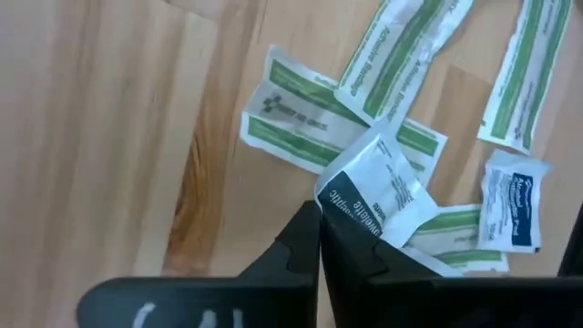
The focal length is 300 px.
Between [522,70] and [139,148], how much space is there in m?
0.165

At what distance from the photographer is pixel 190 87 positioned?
88 mm

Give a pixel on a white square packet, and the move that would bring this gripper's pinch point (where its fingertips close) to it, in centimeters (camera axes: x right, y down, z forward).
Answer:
(375,189), offset (2.2, -1.0, 0.5)

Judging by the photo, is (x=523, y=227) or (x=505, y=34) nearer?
(x=505, y=34)

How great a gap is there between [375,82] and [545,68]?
3.91 inches

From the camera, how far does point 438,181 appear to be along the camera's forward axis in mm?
130

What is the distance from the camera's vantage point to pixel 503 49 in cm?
13.0

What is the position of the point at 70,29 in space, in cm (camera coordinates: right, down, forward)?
(-5.7, -3.5, 7.5)

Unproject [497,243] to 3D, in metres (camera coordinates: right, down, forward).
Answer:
(0.105, 0.040, 0.150)

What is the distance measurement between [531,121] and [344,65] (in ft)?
0.361

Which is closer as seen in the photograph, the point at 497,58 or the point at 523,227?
the point at 497,58

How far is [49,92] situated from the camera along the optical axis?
7.6cm

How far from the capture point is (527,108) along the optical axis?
0.143m

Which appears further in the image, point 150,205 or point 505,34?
point 505,34

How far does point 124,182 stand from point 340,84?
77mm

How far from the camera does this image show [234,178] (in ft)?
0.320

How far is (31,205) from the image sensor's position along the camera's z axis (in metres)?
0.079

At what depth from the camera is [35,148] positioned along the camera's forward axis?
7.7cm
